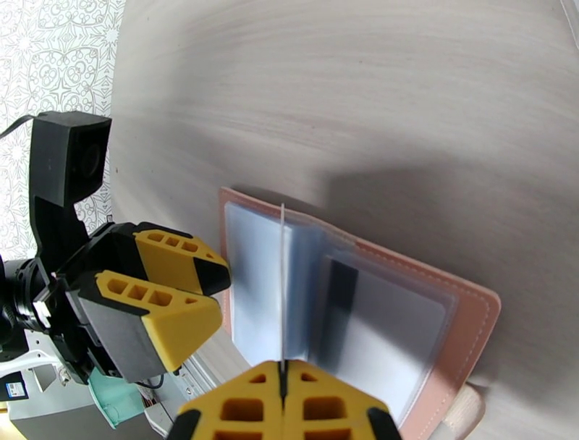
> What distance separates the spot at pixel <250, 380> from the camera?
7.6 cm
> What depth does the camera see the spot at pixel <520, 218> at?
6.8 cm
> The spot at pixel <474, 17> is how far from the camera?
6.2 cm
